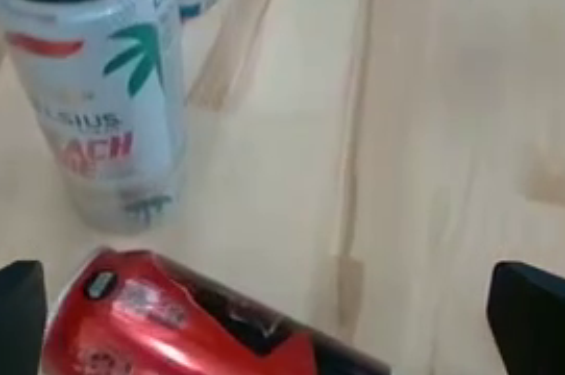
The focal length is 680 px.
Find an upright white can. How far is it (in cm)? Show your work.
Position in the image: (82, 38)
Edge pixels: (18, 73), (178, 17)
Size in the image = sqrt((178 - 18)^2 + (73 - 17)^2) = 170 px
Actual size ≈ 5.1 cm
Distance from the camera = focal length * actual size / size in the image = 680 * 5.1 / 170 = 20.4 cm
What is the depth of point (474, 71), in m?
0.36
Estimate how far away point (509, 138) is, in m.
0.34
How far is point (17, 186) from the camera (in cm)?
32.3
